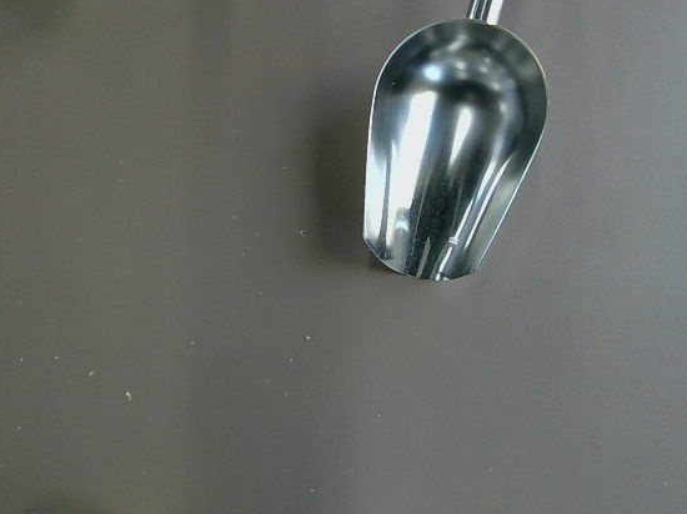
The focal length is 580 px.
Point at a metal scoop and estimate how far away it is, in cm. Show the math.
Pixel: (459, 110)
Edge pixels: (378, 81), (546, 111)
Size in the image = sqrt((546 - 378)**2 + (111 - 81)**2) = 171 px
Actual size ~ 9.5 cm
Distance from the camera = focal length * actual size / size in the image = 580 * 9.5 / 171 = 32.2 cm
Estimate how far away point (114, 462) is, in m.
0.34
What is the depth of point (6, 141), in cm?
37.4
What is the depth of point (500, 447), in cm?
33.1
